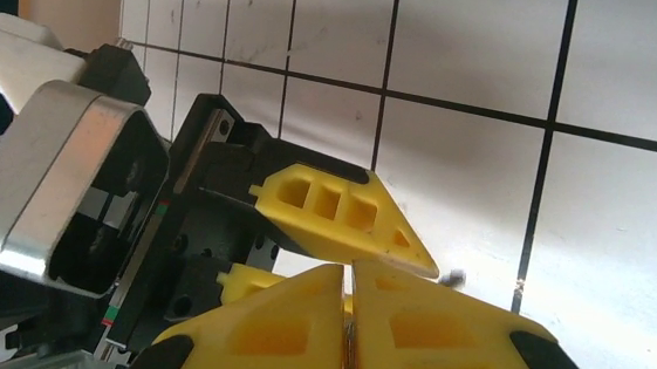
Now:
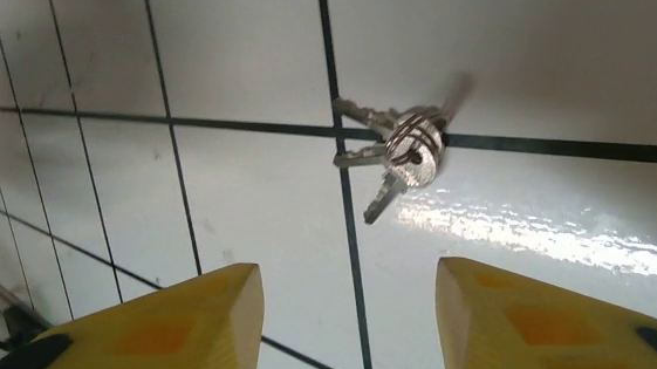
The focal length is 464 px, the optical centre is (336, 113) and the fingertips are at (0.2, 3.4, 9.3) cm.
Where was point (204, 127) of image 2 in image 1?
[418, 102]
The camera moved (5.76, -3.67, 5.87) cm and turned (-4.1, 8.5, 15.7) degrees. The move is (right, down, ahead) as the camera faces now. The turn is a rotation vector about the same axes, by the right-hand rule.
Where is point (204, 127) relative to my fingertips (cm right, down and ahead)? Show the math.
Match in image 1: (418, 102)
Lens distortion: small
Corrected for the turn = (418, 102) rotated by (4.1, -8.5, -15.7) degrees = (339, 57)
Parallax in x = 339 - 204 = 135 px
Pixels from centre = 339 - 336 = 3 px
Depth = (focal length * move right - pixels from centre * move ahead) / parallax = (464 * 5.76 - 3 * 5.87) / 135 = (2672.64 - 17.61) / 135 = 2655.03 / 135 = 19.7 cm
Right of the camera = (x - centre x) * depth / focal length = (204 - 336) * 19.7 / 464 = -5.6 cm
Down from the camera = (y - centre y) * depth / focal length = (127 - 113) * 19.7 / 464 = 0.6 cm
From the fingertips = (right, down, depth) - fingertips = (-5.6, 0.6, 19.7) - (0.2, 3.4, 9.3) = (-5.8, -2.8, 10.4) cm
Between the fingers? no
